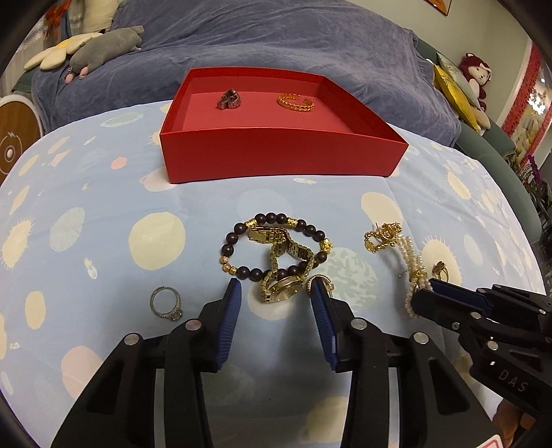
<question>quick q: point (309,53) under 16 in from the cam? Yes or no?</question>
<answer>No.</answer>
<question>Looking at this photo, what's the depth of the red box at (276,152), in inches?</question>
<answer>The camera is 6.5 in from the red box at (276,152).</answer>
<question>Which is closer to where the photo was taken from, the blue cloth at (103,241) or point (238,57)?</question>
<answer>The blue cloth at (103,241), it seems.</answer>
